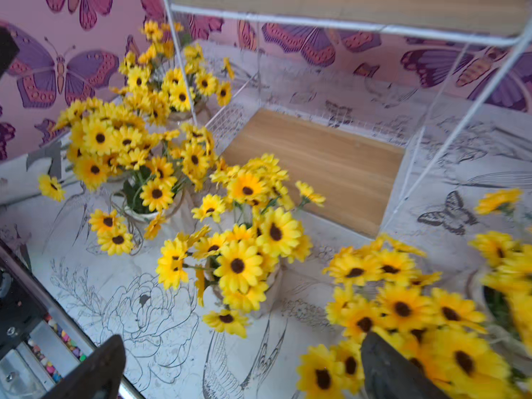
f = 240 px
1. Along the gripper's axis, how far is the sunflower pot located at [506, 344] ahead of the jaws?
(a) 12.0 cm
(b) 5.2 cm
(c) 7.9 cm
c
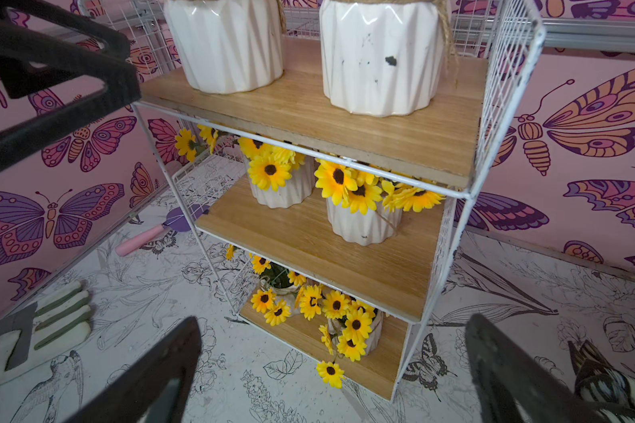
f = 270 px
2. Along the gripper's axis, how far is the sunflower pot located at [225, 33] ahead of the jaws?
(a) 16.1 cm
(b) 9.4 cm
a
